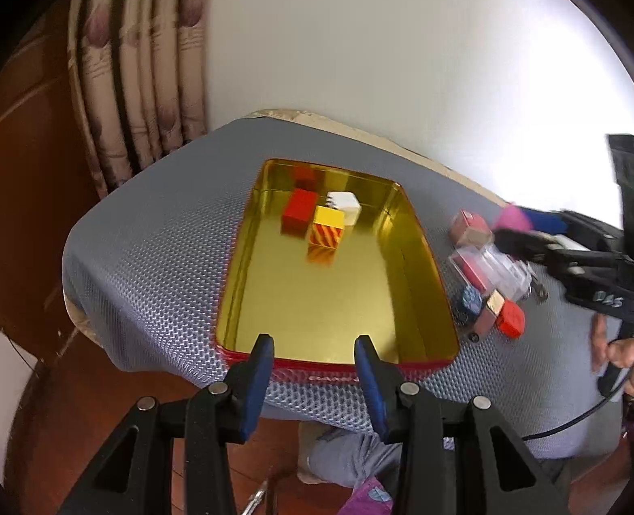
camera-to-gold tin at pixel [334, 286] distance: 10 inches
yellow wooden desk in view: N
